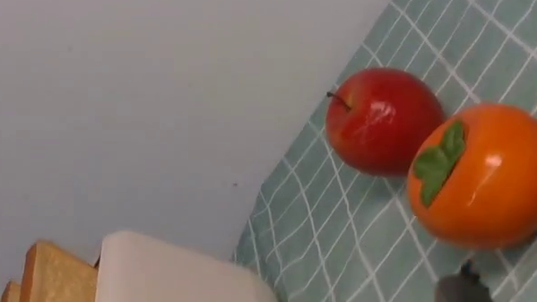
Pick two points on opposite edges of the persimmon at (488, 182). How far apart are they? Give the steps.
Physical span ≈ 7.4 cm
Opposite edges: (448, 121), (526, 238)
Span in the image = √((526 - 448)² + (238 - 121)²) = 141 px
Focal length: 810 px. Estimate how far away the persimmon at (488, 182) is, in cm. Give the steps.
Distance from the camera = focal length × physical span / span in the image = 810 × 7.4 / 141 = 42.5 cm
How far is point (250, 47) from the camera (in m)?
0.815
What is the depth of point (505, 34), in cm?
55.5
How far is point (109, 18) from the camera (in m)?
0.793
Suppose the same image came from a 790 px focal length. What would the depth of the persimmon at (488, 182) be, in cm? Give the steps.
Distance from the camera = focal length × physical span / span in the image = 790 × 7.4 / 141 = 41.5 cm
